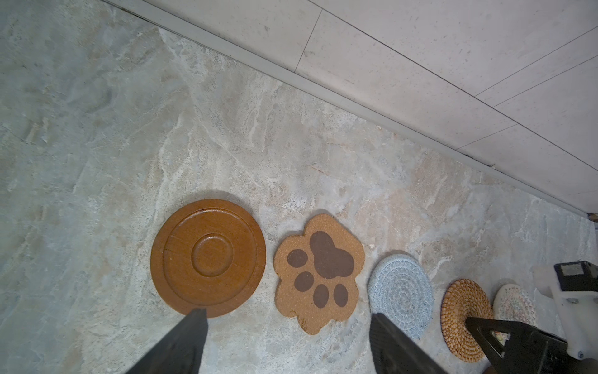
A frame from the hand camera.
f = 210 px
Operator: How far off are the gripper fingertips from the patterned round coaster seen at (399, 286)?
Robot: Approximately 0.246 meters
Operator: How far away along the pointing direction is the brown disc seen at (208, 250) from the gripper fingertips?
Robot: Approximately 0.106 meters
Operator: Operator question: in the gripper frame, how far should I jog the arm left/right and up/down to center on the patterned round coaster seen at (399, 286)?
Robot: 0.147 meters to the right; 0.142 meters down
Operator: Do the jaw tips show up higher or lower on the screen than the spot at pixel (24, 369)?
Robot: Higher
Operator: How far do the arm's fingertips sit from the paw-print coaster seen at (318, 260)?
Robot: Approximately 0.162 meters
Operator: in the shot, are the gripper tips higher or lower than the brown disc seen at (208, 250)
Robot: Lower
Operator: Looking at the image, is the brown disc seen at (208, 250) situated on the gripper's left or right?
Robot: Left
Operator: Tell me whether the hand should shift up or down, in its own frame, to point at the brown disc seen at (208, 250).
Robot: Down
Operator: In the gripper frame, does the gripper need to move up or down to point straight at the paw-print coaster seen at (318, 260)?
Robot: Down
